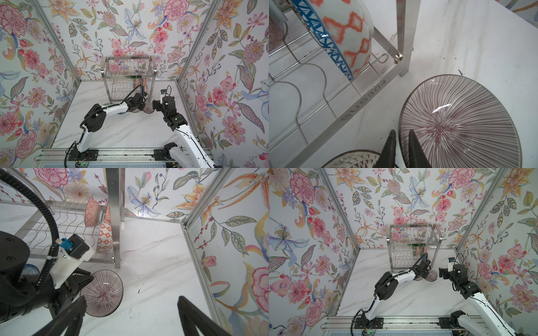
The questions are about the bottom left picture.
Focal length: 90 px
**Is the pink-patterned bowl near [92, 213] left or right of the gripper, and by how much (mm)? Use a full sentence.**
Compared with the fingertips, the pink-patterned bowl near [92, 213] sits off to the side by 146 mm left.

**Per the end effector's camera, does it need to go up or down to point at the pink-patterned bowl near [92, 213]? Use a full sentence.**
Seen from the hand camera, aiming at the pink-patterned bowl near [92, 213] calls for a shift up.

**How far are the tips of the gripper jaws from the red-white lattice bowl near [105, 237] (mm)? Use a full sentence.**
The red-white lattice bowl near [105, 237] lies roughly 232 mm from the fingertips.

